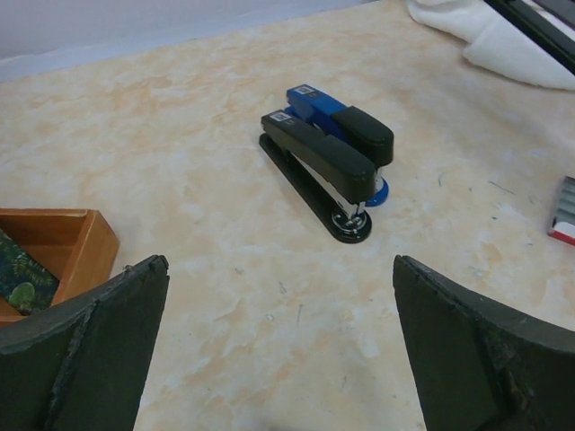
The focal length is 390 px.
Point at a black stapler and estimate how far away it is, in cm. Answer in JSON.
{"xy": [330, 172], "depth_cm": 29.9}
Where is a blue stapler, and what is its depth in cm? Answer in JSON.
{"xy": [343, 121], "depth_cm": 32.8}
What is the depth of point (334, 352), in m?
0.272
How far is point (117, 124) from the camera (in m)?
0.425
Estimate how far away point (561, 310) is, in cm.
28.7
